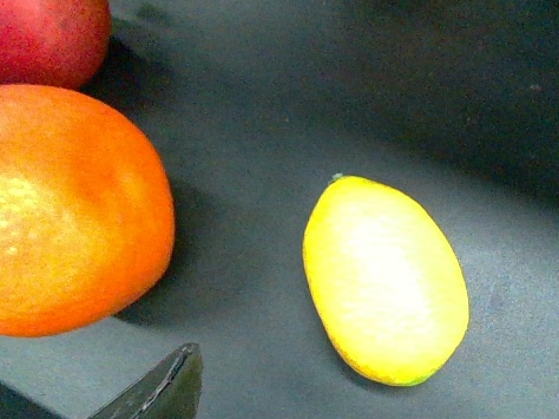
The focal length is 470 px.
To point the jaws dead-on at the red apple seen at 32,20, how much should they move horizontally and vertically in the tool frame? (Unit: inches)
5.8 in to the left; 2.2 in up.

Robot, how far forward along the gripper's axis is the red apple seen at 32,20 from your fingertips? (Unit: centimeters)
15.1 cm.

